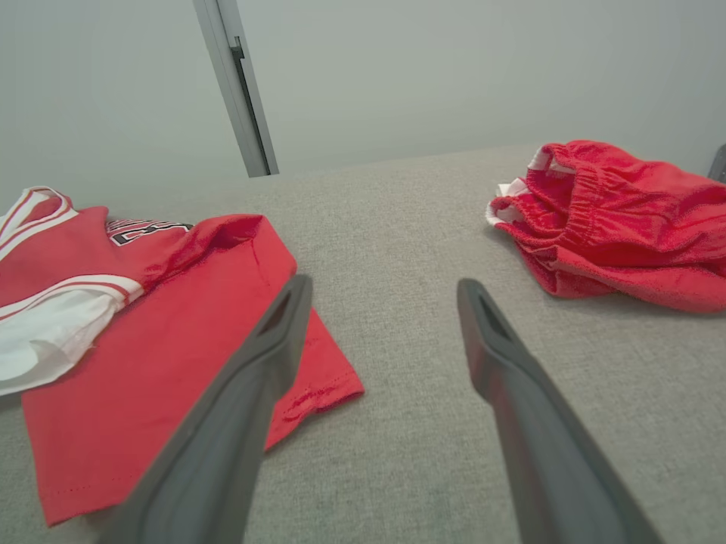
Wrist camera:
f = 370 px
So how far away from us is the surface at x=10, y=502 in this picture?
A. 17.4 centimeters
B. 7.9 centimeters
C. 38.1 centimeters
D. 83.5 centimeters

A. 17.4 centimeters

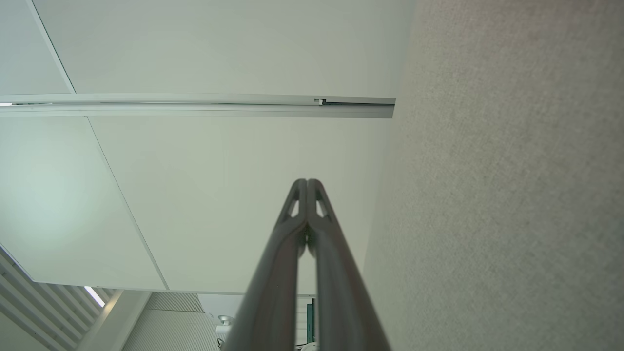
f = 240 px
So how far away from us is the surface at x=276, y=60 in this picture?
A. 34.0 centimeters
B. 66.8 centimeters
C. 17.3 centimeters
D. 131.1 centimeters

B. 66.8 centimeters

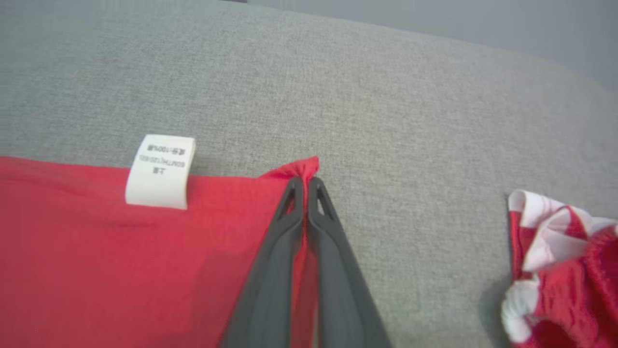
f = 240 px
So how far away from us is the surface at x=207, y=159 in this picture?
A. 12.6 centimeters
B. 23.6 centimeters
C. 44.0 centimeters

A. 12.6 centimeters

